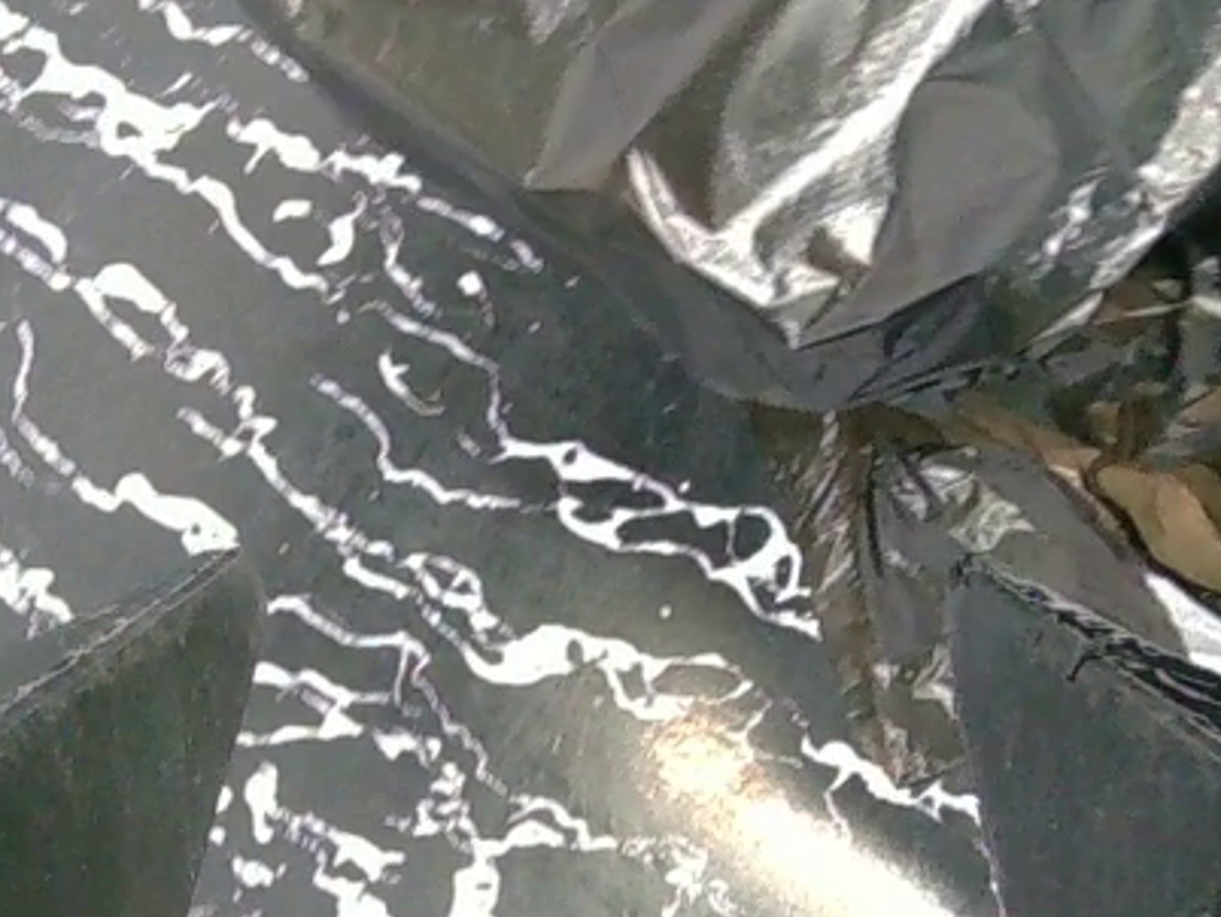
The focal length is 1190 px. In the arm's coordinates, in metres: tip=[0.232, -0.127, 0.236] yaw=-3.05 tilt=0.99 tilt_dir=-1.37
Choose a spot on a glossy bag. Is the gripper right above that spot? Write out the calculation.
Glossy bag: pixel (909, 28)
Going straight down, the gripper lands at: (715, 576)
Offset right in the image ≈ 0.034 m
Offset up in the image ≈ 0.046 m
Image right, in the arm's axes = (cos(yaw), sin(yaw)) = (cos(-3.05), sin(-3.05)) = (-0.996, -0.091)
Image up, in the arm's axes = (-sin(yaw), cos(yaw)) = (0.091, -0.996)
Move = offset right · image right + offset up · image up = 0.034 · (-0.996, -0.091) + 0.046 · (0.091, -0.996) = (-0.030, -0.049) m
Goal = tip + move = (0.232, -0.127) + (-0.030, -0.049) = (0.202, -0.176) m
Distance to move = √((-0.030)² + (-0.049)²) = 0.057 m
Lined up (within 0.02 m)? 0.057 ≥ 0.02, so no
